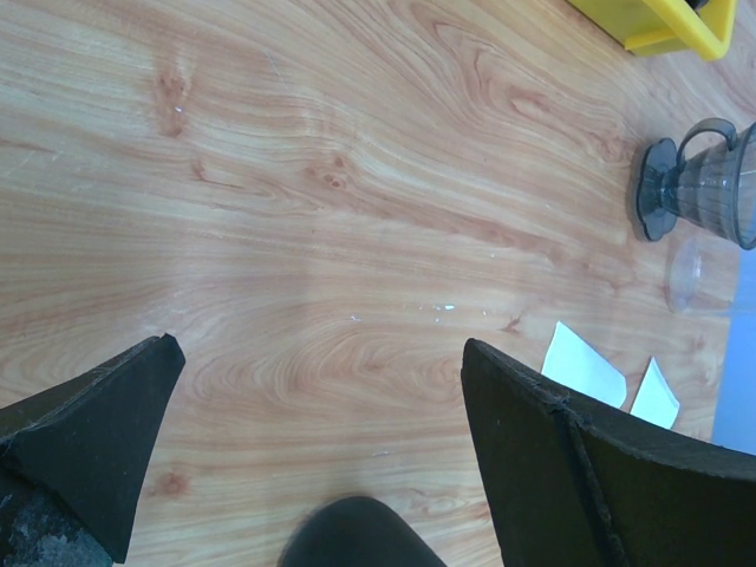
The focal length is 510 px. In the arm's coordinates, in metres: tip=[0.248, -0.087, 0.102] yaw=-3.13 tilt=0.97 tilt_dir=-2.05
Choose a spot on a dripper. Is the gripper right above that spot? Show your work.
Dripper: pixel (718, 187)
Spot straight below the gripper: (190, 312)
Gap right in the picture ≈ 0.414 m
Gap up in the picture ≈ 0.086 m
Picture right, in the arm's axes = (cos(yaw), sin(yaw)) = (cos(-3.13), sin(-3.13)) = (-1.000, -0.012)
Picture up, in the arm's axes = (-sin(yaw), cos(yaw)) = (0.012, -1.000)
Move = gap right * picture right + gap up * picture up = 0.414 * (-1.000, -0.012) + 0.086 * (0.012, -1.000) = (-0.413, -0.091) m
Goal = tip + move = (0.248, -0.087) + (-0.413, -0.091) = (-0.165, -0.178) m
Distance to move = sqrt((-0.413)^2 + (-0.091)^2) = 0.423 m
Lined up (within 0.02 m)? 0.423 >= 0.02, so no
